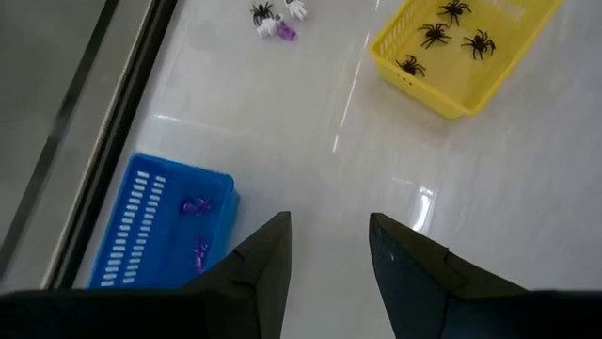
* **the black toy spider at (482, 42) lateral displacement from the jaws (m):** 0.176 to the right
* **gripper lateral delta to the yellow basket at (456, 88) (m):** 0.147 to the right
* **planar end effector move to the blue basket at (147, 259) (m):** 0.182 to the left / 0.147 down
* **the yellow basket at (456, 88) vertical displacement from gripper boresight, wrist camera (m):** 0.030 up
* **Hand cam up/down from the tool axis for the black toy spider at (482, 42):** up
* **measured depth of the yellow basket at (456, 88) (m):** 0.313
